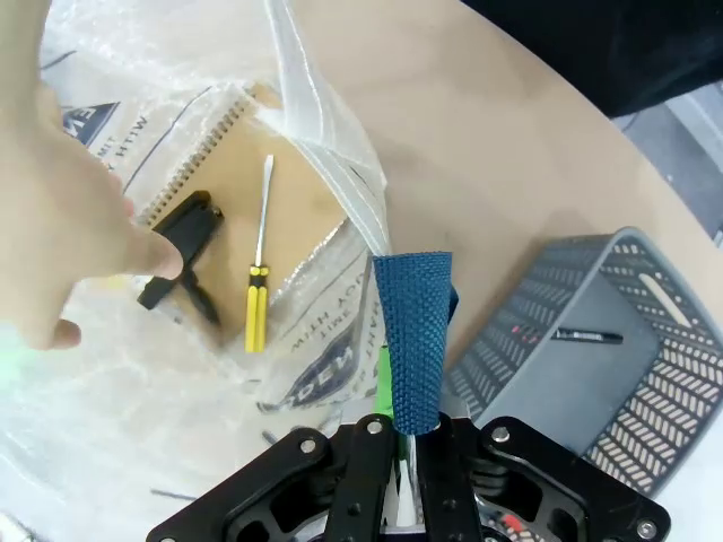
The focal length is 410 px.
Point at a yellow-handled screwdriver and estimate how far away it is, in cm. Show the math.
Pixel: (258, 294)
Edge pixels: (254, 352), (264, 160)
Size in the image = √((264 − 254)² + (352 − 160)²) = 192 px
Real size ≈ 17.6 cm
Depth = focal length × real size / size in the image = 410 × 17.6 / 192 = 37.6 cm
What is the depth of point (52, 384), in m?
0.390
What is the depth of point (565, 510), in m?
0.076
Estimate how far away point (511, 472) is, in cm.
9.0
